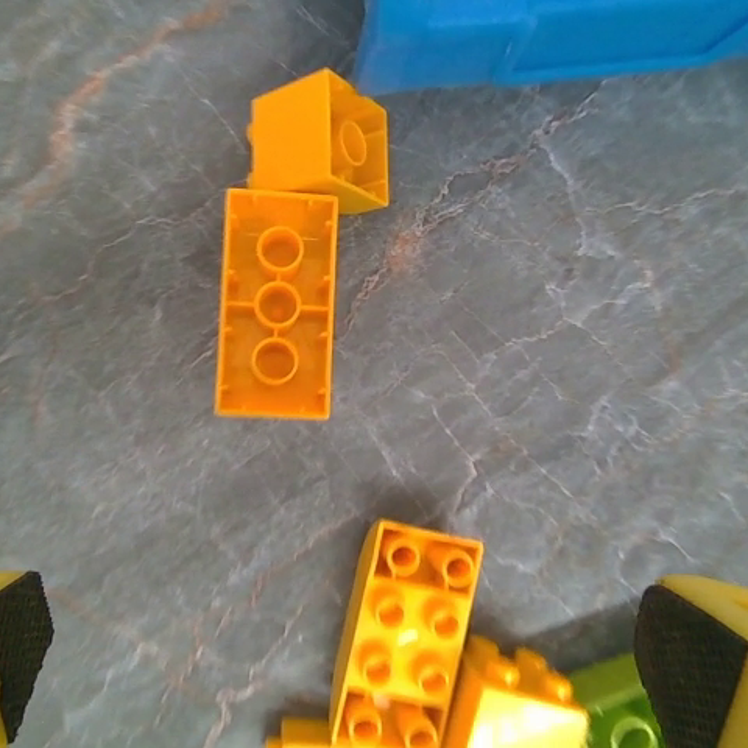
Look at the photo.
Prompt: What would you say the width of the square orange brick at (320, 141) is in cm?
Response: 4.3 cm.

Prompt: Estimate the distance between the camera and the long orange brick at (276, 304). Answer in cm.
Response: 17.5 cm.

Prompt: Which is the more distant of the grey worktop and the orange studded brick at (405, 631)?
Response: The grey worktop.

